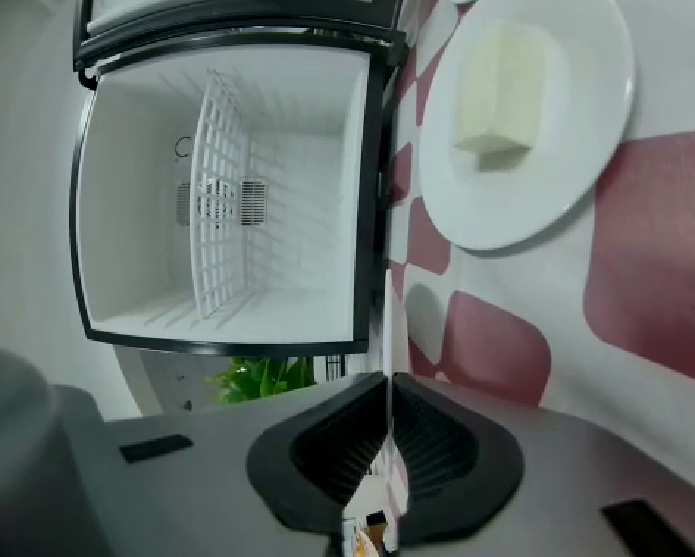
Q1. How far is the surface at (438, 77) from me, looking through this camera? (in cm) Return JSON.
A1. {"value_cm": 12.0}

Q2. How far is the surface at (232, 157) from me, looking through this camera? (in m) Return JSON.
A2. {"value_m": 0.371}

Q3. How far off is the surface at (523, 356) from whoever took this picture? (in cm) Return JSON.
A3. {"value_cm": 7.5}

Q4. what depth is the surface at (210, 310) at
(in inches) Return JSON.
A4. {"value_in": 13.2}

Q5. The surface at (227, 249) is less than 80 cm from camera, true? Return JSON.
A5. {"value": true}

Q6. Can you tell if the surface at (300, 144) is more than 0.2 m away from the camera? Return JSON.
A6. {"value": true}

